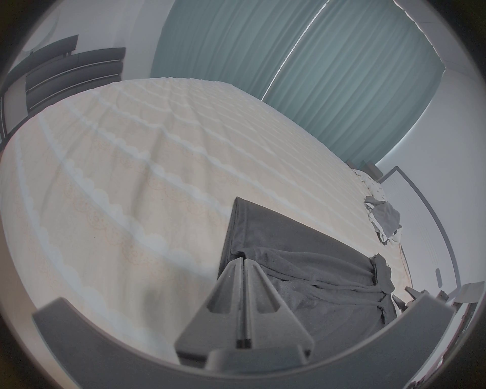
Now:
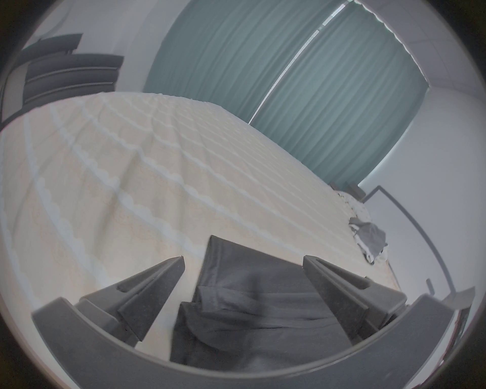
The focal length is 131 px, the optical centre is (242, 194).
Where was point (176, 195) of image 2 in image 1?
[202, 164]
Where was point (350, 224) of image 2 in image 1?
[365, 202]
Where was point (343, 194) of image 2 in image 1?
[360, 172]
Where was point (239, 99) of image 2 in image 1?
[250, 76]
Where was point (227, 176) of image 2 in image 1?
[246, 149]
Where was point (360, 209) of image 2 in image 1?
[376, 189]
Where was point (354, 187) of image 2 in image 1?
[371, 166]
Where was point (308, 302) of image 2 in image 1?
[324, 264]
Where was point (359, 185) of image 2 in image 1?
[376, 164]
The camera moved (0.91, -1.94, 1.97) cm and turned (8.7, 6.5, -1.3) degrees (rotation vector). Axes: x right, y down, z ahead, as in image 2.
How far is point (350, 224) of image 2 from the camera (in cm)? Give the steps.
Same point in image 1: (365, 202)
Lens distortion: too large to triangulate
Estimated depth ~ 61.7 cm
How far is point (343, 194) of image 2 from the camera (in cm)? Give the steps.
Same point in image 1: (360, 172)
Lens distortion: too large to triangulate
Estimated depth ~ 125.1 cm
